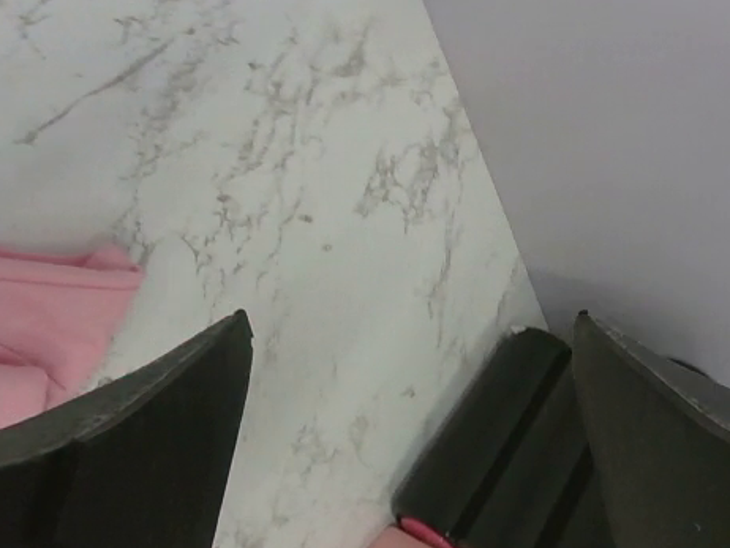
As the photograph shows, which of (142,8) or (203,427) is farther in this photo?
(142,8)

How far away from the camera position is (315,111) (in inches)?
14.77

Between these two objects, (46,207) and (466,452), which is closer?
(46,207)

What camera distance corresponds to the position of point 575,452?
0.428 m

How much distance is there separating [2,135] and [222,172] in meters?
0.104

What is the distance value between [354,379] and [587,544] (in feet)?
0.592

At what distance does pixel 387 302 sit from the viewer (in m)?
0.444

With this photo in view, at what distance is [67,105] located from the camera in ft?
0.919

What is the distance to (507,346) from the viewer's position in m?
0.532

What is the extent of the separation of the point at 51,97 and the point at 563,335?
493 millimetres

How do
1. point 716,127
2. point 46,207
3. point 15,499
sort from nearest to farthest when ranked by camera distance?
point 15,499
point 46,207
point 716,127

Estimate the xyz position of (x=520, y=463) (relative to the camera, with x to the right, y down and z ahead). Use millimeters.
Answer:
(112, 136, 443)

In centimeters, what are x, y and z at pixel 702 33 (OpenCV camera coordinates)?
(18.6, -13.2, 31.8)

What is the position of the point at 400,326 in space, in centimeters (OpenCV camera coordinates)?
(2.7, 3.8, 45.8)

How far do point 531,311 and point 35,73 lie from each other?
45.8 centimetres

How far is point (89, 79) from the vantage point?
0.933 ft

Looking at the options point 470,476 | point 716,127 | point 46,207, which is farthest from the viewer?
point 470,476

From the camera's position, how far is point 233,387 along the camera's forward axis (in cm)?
13.4

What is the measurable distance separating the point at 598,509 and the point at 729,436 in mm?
360

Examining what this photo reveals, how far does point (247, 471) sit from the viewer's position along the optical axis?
0.379m

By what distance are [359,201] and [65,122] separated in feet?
0.606

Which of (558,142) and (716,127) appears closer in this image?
(716,127)

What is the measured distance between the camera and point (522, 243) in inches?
21.69
